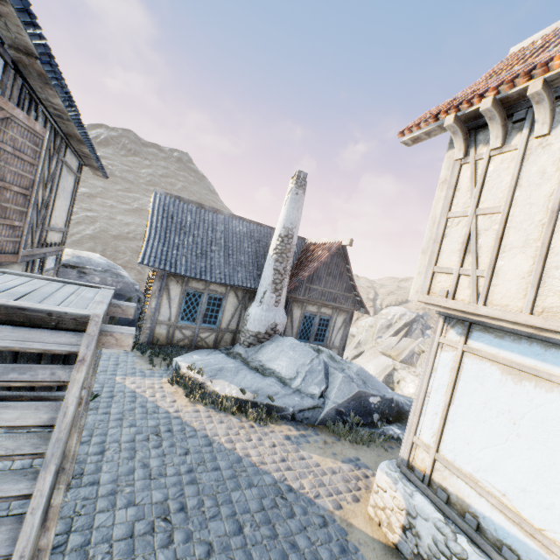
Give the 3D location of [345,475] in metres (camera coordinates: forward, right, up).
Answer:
(6.06, 1.41, -4.23)

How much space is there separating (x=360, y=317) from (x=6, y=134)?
49.0 meters

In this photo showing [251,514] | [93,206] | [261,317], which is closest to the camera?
[251,514]

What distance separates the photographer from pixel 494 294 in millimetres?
3705

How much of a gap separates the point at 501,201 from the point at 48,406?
5.53 metres

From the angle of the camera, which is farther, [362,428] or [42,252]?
[362,428]

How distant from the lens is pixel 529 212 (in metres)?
3.54

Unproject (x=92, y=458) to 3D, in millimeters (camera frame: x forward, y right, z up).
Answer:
(4871, -3265, -3113)

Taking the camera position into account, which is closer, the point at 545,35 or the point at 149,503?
the point at 149,503

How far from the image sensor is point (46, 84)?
4105mm

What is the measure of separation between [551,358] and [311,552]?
14.1 feet

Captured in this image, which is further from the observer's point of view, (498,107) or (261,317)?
(261,317)

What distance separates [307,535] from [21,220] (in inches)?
265

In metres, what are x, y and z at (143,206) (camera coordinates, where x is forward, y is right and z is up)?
(64.88, -31.53, 16.93)

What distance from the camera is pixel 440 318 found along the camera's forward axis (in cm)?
495

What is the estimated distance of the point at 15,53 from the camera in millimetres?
3500

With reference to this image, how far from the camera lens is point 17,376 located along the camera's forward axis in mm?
2156

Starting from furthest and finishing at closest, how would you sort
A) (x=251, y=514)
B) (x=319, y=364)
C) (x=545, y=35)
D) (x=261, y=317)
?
1. (x=261, y=317)
2. (x=319, y=364)
3. (x=545, y=35)
4. (x=251, y=514)

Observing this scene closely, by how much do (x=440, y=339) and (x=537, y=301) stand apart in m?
1.76

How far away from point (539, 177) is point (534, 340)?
211 cm

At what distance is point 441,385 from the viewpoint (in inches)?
185

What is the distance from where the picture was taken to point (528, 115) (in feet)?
12.3

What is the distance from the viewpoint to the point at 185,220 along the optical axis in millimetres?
11703
